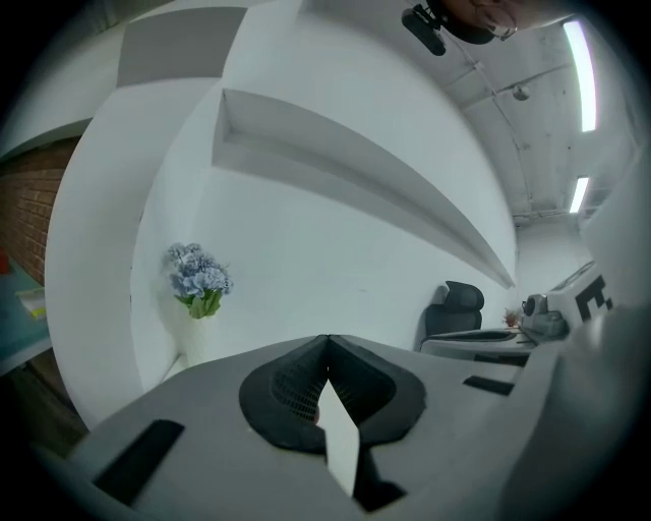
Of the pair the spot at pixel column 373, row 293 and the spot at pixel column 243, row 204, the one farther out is the spot at pixel column 373, row 293.
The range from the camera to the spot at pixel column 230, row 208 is 37.8 centimeters.
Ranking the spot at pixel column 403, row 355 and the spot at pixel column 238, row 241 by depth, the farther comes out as the spot at pixel column 238, row 241.
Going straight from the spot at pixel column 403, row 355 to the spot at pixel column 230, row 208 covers 47.9 centimeters.
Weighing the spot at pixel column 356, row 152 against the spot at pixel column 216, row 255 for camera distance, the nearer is the spot at pixel column 216, row 255.
